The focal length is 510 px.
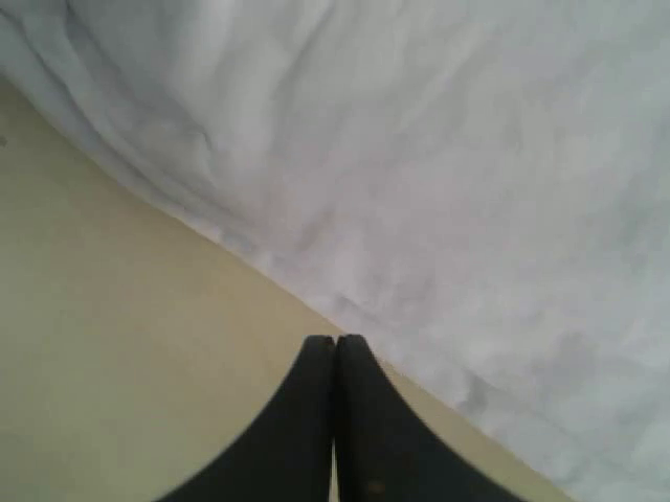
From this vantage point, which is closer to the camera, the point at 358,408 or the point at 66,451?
the point at 358,408

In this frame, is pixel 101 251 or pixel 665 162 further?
pixel 101 251

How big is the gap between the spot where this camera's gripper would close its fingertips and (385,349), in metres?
0.051

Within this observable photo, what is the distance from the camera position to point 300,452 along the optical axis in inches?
2.81

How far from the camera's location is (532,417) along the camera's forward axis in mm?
154

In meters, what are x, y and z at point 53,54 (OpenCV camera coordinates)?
(-0.100, -0.063, 0.186)

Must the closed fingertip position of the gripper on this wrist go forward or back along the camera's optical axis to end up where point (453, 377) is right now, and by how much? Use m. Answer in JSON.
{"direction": "forward", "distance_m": 0.042}

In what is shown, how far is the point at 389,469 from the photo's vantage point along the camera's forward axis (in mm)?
67

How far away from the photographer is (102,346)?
0.213 m

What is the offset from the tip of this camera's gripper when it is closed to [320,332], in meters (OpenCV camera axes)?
(-0.004, 0.002, 0.054)

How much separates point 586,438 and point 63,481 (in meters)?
0.215

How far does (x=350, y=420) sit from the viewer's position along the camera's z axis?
0.084 m

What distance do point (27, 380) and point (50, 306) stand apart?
1.53 inches

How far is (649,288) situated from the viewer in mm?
136

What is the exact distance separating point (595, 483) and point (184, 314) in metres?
0.144

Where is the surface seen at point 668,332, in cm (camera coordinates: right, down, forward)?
(8.7, 2.6, 13.5)

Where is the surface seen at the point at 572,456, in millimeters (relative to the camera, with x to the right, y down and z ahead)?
(69, 65, 150)

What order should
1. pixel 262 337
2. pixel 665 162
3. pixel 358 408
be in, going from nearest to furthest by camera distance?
pixel 358 408, pixel 665 162, pixel 262 337

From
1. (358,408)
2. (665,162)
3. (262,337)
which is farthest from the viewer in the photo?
(262,337)

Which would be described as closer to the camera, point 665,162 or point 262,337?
point 665,162

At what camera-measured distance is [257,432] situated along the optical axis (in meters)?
0.077

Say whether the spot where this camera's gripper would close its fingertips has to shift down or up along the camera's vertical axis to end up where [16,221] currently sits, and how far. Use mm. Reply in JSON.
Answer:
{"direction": "up", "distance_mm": 36}

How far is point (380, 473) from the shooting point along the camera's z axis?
66 millimetres

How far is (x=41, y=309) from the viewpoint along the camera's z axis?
21.9 cm

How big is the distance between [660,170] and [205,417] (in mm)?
169

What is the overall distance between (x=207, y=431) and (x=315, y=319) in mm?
68
